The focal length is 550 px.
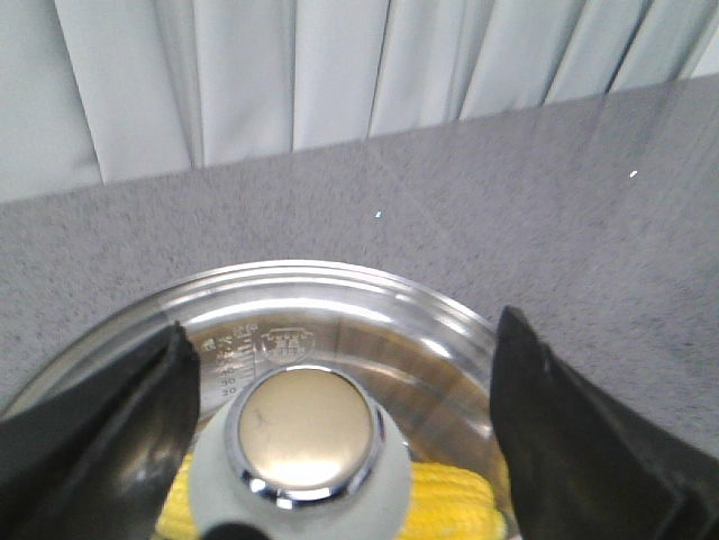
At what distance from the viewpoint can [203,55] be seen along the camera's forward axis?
0.481 m

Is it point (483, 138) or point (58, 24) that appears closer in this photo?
point (58, 24)

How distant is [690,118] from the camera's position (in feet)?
2.464

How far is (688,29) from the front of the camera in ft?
2.521

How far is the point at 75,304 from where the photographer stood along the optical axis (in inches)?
16.52

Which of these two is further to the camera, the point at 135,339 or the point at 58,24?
the point at 58,24

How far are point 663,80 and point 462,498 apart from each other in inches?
31.43

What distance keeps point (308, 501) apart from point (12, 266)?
0.398m

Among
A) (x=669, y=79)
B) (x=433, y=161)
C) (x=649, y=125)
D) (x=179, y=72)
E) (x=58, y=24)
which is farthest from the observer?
(x=669, y=79)

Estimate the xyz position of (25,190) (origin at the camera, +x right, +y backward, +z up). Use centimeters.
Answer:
(-29.9, -49.6, 4.8)

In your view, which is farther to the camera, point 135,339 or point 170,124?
point 170,124

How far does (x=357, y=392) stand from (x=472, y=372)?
0.342 ft

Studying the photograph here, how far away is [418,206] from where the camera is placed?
0.552m

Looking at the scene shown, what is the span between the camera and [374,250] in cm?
49.8

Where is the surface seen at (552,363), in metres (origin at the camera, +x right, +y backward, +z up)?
(0.032, -0.094, -0.020)

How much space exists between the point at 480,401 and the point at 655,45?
0.700m

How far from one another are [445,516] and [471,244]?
0.315 metres

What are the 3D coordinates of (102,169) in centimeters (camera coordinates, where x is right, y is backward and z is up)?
(-23.8, -51.3, 7.0)

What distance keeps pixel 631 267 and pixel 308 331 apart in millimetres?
362

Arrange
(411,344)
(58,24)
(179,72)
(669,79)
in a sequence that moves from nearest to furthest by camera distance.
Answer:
(411,344) → (58,24) → (179,72) → (669,79)

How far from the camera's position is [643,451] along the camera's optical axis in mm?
72

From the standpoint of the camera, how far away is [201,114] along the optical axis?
52.0 cm

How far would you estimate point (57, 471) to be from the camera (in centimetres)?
6.9
